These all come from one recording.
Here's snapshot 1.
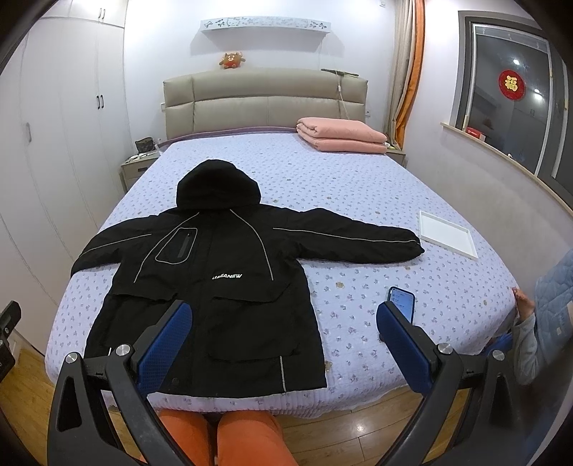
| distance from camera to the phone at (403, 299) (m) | 0.48 |
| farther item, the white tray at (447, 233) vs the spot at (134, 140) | spot at (134, 140) |
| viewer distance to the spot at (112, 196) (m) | 1.50 |
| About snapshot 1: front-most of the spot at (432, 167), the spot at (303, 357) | spot at (303, 357) |
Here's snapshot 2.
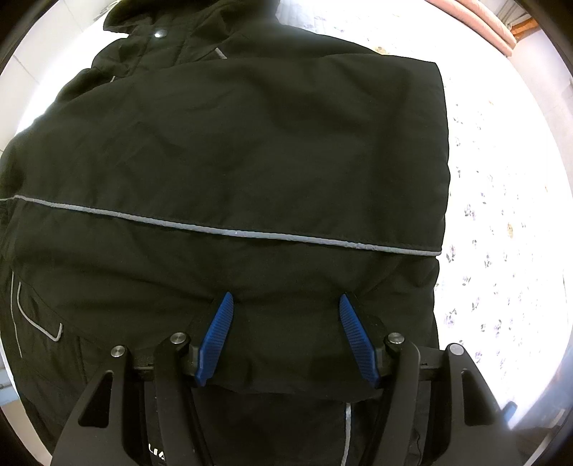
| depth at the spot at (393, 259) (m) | 0.11 |
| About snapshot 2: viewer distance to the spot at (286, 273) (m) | 0.11 |
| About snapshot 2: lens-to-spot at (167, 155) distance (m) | 0.12 |
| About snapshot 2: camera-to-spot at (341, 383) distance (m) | 0.11 |
